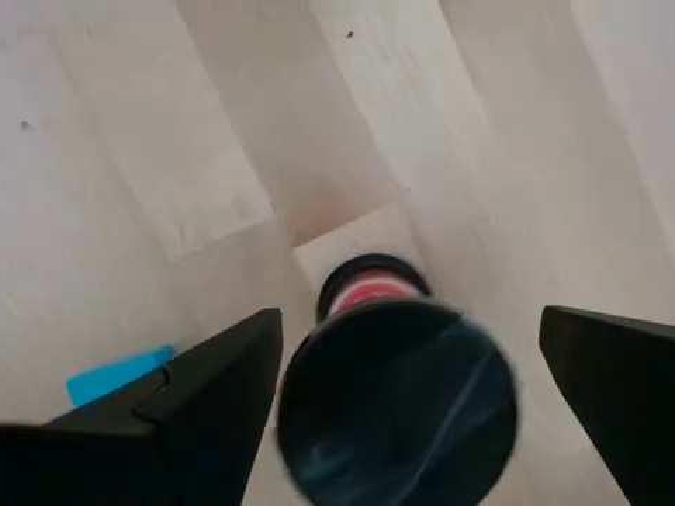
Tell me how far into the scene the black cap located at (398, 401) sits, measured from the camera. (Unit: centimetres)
About 8.1 cm from the camera.
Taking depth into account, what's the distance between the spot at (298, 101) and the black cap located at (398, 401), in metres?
It's about 0.133 m.
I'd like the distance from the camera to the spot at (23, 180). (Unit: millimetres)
Roughly 187 mm.
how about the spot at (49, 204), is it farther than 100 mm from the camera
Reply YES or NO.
YES
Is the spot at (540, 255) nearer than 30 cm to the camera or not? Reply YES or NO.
YES
